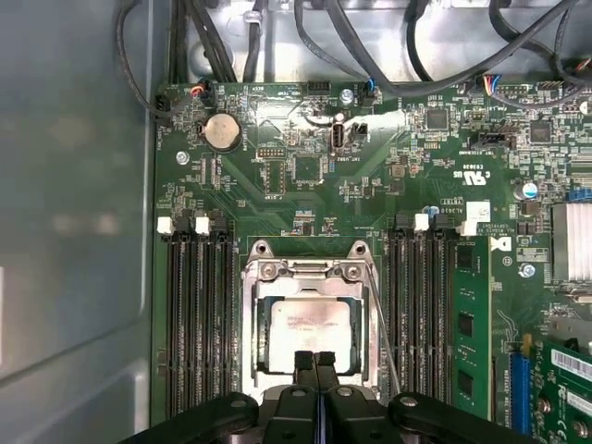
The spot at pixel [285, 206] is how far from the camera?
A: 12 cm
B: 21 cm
B
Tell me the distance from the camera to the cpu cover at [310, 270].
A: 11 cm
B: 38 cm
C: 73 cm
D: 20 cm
D
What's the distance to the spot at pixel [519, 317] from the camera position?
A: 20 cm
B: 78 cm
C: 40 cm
A
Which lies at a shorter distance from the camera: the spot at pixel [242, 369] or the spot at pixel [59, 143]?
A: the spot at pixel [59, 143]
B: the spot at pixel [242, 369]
A
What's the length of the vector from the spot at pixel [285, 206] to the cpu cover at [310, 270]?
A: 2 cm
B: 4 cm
B
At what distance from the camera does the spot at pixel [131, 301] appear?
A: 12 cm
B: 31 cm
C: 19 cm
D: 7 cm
C
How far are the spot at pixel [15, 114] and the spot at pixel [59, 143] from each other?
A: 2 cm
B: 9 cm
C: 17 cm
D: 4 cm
A
